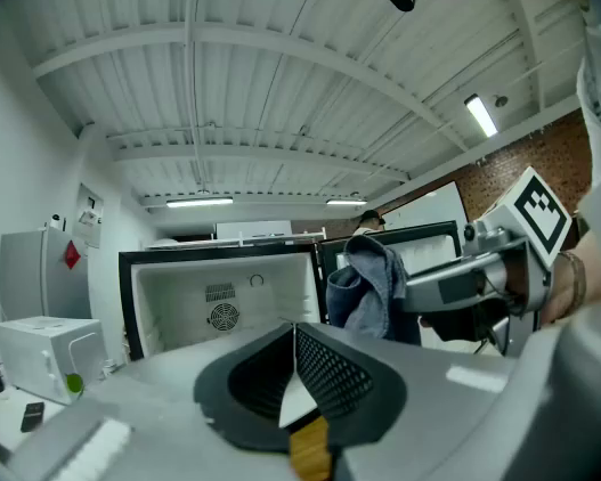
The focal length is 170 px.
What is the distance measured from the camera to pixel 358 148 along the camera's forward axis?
8.728ft

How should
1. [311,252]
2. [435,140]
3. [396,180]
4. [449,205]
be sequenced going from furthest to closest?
[396,180] → [435,140] → [449,205] → [311,252]

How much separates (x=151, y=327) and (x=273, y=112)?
224.6cm

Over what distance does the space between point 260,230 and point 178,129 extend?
2.798 metres

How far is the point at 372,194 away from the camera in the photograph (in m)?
4.562

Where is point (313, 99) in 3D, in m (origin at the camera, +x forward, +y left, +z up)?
(1.614, -0.155, 1.590)

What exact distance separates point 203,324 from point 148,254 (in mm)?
295

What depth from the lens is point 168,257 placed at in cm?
25.3

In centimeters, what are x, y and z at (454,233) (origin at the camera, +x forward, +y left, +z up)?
(40.2, -44.0, 1.9)

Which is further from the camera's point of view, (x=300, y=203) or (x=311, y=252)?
(x=300, y=203)

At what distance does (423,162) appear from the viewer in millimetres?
3175

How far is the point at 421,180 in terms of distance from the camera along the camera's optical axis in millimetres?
3479

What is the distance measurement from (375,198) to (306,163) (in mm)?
2685

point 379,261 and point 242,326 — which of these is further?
point 242,326

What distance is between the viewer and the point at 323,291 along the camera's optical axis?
0.411 meters

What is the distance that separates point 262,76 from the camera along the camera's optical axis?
124.8 cm

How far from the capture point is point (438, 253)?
16.19 inches

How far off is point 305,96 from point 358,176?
7.748ft

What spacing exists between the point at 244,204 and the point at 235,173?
1121 millimetres

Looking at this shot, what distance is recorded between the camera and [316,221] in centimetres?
462.8

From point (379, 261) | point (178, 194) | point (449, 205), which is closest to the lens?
point (379, 261)

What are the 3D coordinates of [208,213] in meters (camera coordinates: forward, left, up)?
(3.655, 2.137, 0.617)

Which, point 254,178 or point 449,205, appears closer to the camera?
point 449,205
